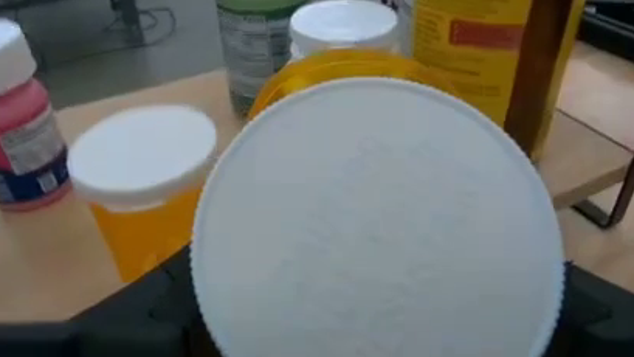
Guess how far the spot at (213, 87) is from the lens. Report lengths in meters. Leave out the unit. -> 0.312
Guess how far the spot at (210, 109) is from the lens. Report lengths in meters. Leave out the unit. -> 0.291
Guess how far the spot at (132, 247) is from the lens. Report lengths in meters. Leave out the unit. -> 0.153
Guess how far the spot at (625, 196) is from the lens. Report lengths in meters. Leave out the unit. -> 0.257
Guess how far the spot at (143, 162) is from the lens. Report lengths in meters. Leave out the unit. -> 0.144
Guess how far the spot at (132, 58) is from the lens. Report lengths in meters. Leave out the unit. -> 2.342
